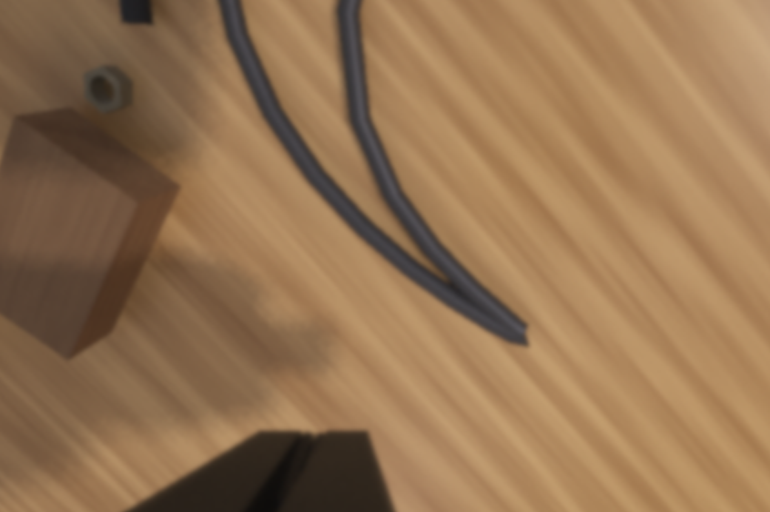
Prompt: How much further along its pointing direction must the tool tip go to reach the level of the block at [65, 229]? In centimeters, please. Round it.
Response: About 7 centimeters along the axis.

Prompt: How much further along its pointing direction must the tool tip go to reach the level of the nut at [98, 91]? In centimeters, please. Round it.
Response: About 9 centimeters along the axis.

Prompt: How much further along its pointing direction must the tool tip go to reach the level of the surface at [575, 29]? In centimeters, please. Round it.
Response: About 7 centimeters along the axis.

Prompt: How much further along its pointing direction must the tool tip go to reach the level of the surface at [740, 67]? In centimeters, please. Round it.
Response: About 6 centimeters along the axis.

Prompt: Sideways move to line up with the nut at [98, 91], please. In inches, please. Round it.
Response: Best guess: 3 inches left.

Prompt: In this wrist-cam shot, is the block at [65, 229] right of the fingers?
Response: nope

